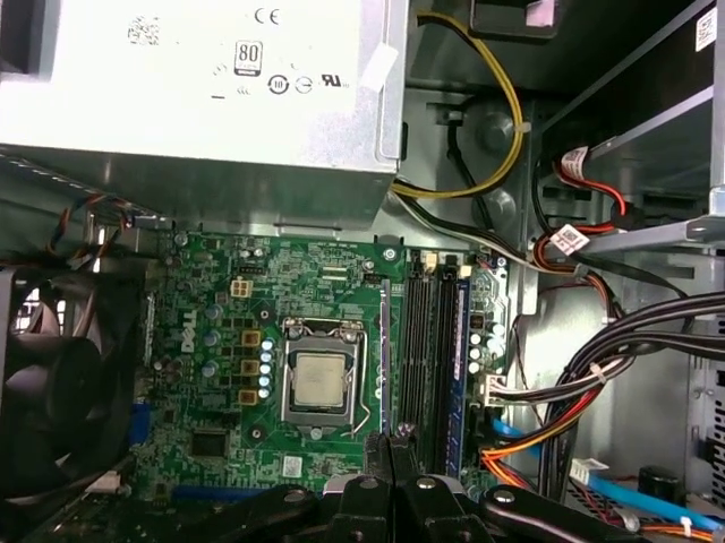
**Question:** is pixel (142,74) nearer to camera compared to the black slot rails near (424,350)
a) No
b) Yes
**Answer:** b

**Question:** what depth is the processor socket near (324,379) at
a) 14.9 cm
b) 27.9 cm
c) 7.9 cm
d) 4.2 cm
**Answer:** b

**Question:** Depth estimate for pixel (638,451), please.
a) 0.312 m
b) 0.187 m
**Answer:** a

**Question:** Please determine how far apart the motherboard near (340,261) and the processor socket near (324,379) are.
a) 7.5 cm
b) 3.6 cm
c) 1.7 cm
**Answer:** a

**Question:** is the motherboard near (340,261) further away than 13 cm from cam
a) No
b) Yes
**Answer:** b

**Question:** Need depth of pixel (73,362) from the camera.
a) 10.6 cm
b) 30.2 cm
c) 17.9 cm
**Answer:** c

